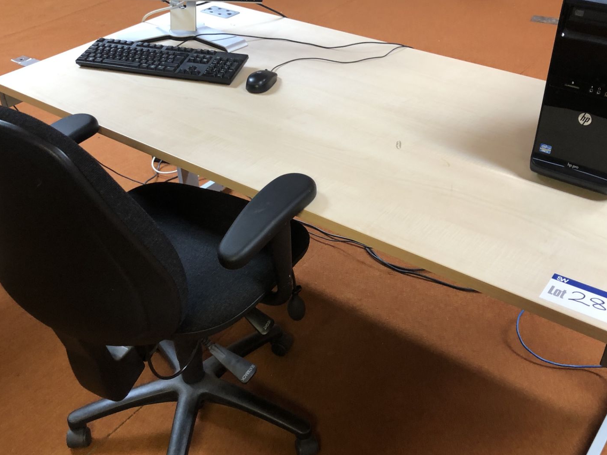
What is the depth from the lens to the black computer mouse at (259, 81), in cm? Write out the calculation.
Opposite edges: (246, 81), (276, 81)
True span parallel to the image plane ≈ 7.2 cm
Span in the image = 276 − 246 = 30 px
Focal length ≈ 590 px
Depth = focal length × true span ÷ span in the image = 590 × 7.2 ÷ 30 = 141.6 cm
